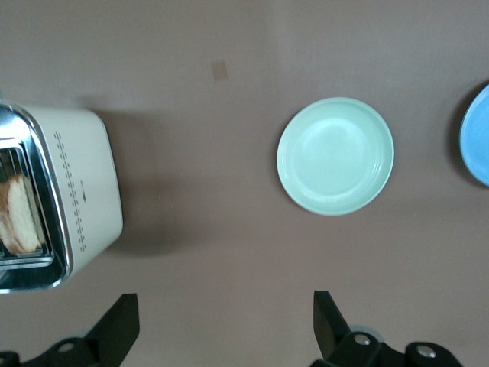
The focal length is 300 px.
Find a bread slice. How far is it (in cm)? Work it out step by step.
Position in the image: (21, 229)
Opposite edges: (8, 180), (26, 253)
Size in pixels = sqrt((26 - 8)**2 + (253 - 180)**2) = 75 px
Actual size ~ 9.7 cm
Depth = focal length * actual size / size in pixels = 300 * 9.7 / 75 = 38.8 cm
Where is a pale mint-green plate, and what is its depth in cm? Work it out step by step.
Position in the image: (335, 154)
Opposite edges: (335, 98), (335, 215)
Size in pixels = 215 - 98 = 117 px
Actual size ~ 20.2 cm
Depth = focal length * actual size / size in pixels = 300 * 20.2 / 117 = 51.8 cm
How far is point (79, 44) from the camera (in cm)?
50.0
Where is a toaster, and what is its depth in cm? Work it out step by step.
Position in the image: (62, 212)
Opposite edges: (61, 109), (61, 282)
Size in pixels = 282 - 109 = 173 px
Actual size ~ 24.2 cm
Depth = focal length * actual size / size in pixels = 300 * 24.2 / 173 = 42.0 cm
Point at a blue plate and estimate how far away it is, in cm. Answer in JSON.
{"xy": [474, 131], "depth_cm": 50.4}
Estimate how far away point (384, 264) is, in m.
0.568
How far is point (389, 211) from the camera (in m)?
0.545
